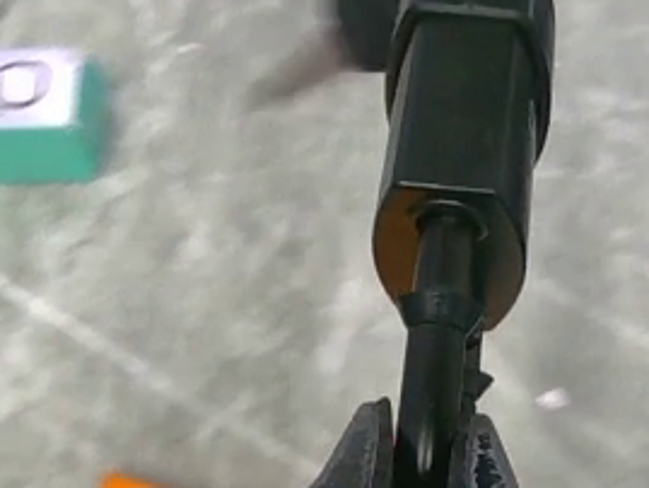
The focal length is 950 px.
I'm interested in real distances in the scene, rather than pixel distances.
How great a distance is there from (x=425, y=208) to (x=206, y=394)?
298mm

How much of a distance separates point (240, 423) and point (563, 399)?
141mm

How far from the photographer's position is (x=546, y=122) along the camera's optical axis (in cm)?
15.8

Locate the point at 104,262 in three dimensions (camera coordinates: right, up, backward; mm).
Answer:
(-100, -9, -458)

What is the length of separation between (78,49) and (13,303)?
0.146m

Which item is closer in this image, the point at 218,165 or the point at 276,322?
the point at 276,322

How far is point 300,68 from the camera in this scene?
50.3cm

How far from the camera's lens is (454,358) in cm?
13.3

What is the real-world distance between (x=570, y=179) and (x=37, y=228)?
25.5 centimetres

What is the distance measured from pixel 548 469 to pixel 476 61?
11.08 inches

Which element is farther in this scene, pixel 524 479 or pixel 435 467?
pixel 524 479

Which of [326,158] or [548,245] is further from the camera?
[326,158]

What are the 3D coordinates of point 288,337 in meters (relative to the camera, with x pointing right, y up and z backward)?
(-0.015, -0.042, -0.430)

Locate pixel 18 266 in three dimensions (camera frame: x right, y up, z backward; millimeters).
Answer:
(-139, -12, -462)

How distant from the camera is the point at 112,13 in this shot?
53.3 centimetres

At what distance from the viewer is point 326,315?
1.422ft

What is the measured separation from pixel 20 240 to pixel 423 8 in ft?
1.168

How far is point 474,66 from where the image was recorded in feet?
0.475

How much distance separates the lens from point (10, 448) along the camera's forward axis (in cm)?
41.9

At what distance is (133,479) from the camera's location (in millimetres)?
386

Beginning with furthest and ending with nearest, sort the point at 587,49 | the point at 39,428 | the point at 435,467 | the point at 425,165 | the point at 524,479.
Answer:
the point at 587,49
the point at 39,428
the point at 524,479
the point at 425,165
the point at 435,467

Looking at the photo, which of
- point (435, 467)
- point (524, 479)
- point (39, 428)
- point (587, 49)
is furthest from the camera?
point (587, 49)

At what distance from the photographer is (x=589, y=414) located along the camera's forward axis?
0.398 metres
